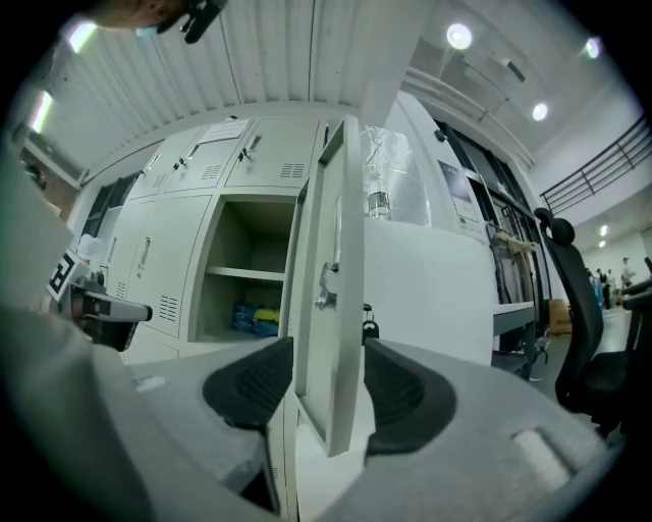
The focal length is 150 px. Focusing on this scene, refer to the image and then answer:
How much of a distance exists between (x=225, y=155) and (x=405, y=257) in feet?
2.26

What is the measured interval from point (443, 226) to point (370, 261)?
3.543 ft

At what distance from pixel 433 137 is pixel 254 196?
2.30 m

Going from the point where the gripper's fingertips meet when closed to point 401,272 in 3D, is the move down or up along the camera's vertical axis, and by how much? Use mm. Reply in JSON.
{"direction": "up", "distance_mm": 31}

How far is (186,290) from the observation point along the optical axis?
1.055 feet

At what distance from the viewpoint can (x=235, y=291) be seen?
59.3 centimetres

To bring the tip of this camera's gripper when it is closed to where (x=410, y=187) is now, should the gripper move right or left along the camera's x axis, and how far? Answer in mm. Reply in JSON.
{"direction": "right", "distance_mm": 351}

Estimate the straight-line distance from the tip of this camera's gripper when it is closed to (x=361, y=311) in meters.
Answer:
0.04

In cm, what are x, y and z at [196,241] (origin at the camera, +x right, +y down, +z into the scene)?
(-36.7, -6.0, 35.7)

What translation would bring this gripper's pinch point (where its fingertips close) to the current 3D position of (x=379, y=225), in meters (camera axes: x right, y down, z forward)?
(0.129, -0.137, 0.233)

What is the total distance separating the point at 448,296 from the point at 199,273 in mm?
645

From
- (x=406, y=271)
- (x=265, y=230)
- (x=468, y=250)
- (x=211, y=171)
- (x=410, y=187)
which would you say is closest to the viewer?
(x=406, y=271)

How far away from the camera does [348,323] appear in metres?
0.11

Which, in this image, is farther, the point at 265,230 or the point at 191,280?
the point at 265,230

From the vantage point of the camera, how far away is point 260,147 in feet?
1.53

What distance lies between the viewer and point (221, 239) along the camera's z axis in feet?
1.47

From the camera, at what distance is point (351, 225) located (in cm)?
12.4

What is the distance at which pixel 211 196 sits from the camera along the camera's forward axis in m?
0.40

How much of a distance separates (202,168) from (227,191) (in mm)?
198

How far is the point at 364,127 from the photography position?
0.64m

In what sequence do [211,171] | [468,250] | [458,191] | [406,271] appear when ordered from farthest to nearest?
[458,191]
[211,171]
[468,250]
[406,271]

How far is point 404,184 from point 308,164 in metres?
0.39

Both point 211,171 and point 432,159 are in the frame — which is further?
point 432,159

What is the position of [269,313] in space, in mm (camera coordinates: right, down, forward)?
(-232, 209, 592)

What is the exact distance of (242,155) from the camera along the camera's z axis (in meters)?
0.41

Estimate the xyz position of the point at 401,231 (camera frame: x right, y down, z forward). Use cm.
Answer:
(18.0, -7.3, 34.3)

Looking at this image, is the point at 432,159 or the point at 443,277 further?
the point at 432,159
